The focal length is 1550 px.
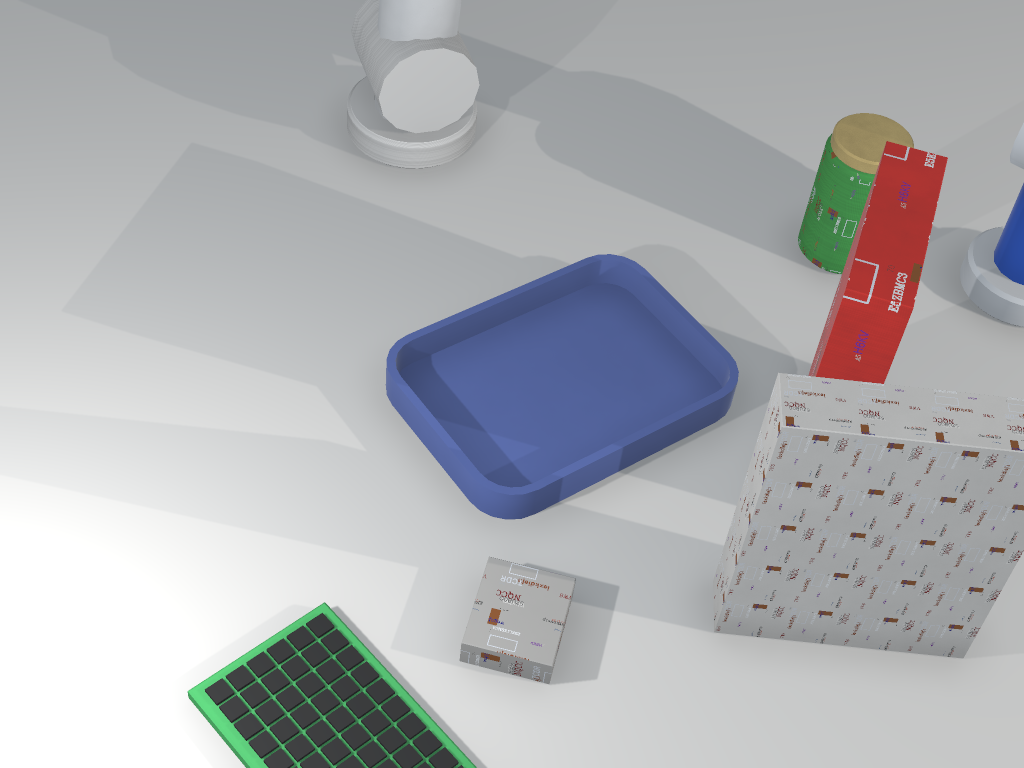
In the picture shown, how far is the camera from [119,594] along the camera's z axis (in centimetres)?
124.3

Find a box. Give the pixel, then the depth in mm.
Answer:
(517, 620), 1224 mm

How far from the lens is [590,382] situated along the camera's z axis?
143.4 centimetres

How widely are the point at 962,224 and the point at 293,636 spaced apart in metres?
0.854

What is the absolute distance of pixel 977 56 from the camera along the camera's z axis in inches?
72.36

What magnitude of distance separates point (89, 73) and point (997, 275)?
980 millimetres

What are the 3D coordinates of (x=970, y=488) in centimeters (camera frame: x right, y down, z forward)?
(32.8, 7.5, 110.6)

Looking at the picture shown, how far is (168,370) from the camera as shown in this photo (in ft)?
4.613

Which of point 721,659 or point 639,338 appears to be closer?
point 721,659

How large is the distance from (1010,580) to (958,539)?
20.6 cm

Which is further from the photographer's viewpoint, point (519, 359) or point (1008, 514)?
point (519, 359)

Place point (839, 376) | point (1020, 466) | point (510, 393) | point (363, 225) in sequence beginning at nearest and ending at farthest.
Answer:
point (1020, 466)
point (839, 376)
point (510, 393)
point (363, 225)

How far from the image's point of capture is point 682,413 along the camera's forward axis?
4.513 ft

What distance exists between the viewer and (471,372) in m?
1.431

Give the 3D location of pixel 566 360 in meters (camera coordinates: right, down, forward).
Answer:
(0.051, -0.022, 1.451)

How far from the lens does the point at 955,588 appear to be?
1.197 metres

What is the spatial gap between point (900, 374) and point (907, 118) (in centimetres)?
40.3

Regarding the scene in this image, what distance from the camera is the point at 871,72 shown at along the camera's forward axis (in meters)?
1.799
